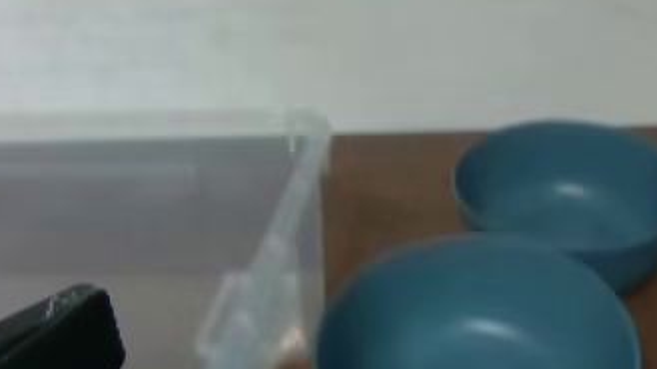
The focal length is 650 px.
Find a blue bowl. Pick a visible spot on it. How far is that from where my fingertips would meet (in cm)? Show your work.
Where the fingertips would meet: at (416, 346), depth ≈ 9.5 cm
Blue bowl: at (478, 350), depth ≈ 40.4 cm
Forward = object depth − fingertip depth = 40.4 − 9.5 = 30.9 cm
Right of the fingertips ≈ 3.8 cm
Down from the fingertips ≈ 11.6 cm
Straight-line distance = √(forward² + right² + down²) = √(30.9² + 3.8² + 11.6²) = 33.2 cm
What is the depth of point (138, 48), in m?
0.648
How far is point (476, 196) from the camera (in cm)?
50.5
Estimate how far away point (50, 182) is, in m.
0.450
